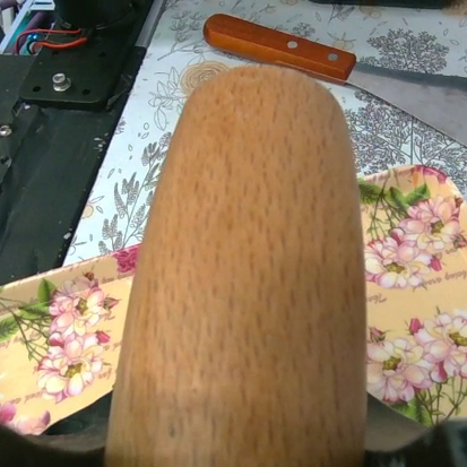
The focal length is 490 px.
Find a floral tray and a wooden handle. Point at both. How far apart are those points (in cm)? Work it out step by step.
Floral tray: pixel (35, 342), depth ≈ 27.5 cm
Wooden handle: pixel (242, 39), depth ≈ 35.4 cm
Gap in the image plane ≈ 24.0 cm
Depth gap = 35.4 - 27.5 = 7.9 cm
Straight-line distance = √(gap in the image plane² + depth gap²) = √(24.0² + 7.9²) = 25.3 cm
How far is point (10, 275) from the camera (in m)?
0.300
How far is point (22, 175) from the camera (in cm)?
33.4
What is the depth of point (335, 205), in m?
0.067
